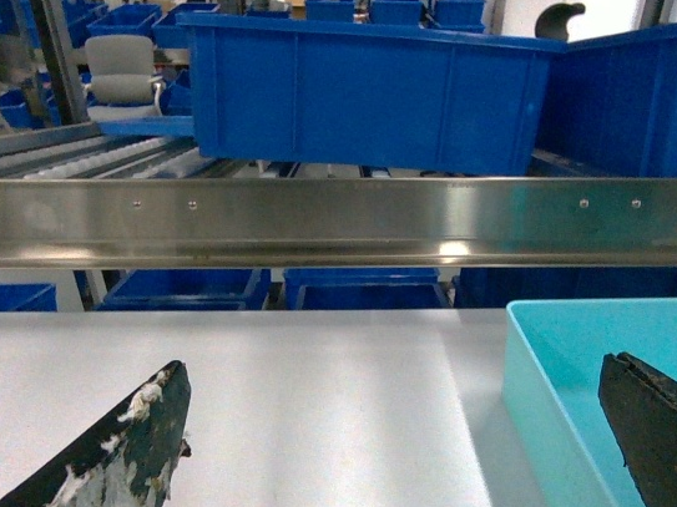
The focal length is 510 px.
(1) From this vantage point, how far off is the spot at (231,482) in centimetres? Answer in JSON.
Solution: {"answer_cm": 40}
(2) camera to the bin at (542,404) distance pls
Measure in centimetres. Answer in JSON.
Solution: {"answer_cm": 37}
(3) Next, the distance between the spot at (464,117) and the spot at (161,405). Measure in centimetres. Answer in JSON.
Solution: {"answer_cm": 62}
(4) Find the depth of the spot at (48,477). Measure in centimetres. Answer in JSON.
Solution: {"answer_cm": 7}
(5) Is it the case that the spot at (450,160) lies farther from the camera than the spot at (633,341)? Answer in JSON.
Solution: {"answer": true}
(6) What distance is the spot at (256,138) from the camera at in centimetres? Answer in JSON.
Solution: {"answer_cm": 67}
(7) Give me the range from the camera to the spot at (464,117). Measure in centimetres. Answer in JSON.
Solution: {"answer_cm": 64}
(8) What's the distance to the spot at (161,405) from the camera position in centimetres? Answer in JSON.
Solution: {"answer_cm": 9}
